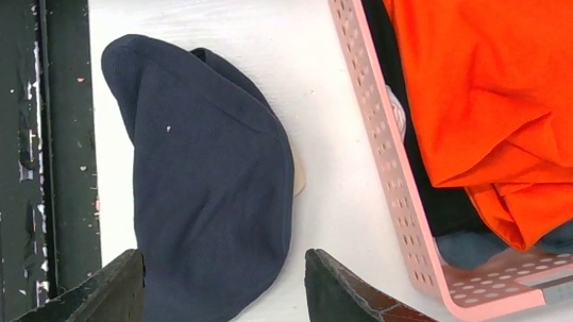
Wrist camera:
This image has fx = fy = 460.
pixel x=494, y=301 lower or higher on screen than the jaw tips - lower
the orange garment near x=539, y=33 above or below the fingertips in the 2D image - above
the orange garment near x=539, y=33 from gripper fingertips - 11.0 inches
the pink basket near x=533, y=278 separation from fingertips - 11.1 inches
